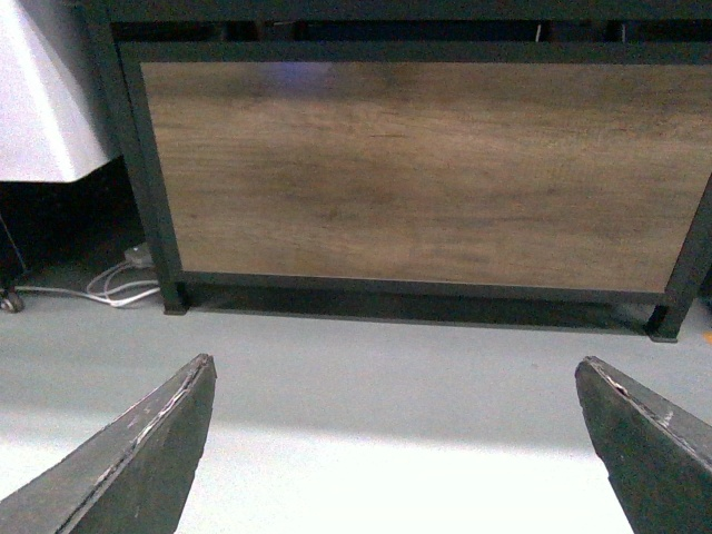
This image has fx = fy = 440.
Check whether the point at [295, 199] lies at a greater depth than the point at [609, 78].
Yes
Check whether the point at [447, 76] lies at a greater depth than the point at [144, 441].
Yes
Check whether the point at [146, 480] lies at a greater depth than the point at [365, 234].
No
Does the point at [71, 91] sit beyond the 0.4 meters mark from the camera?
Yes
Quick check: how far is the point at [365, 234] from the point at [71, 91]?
Around 0.582 meters, point to point.
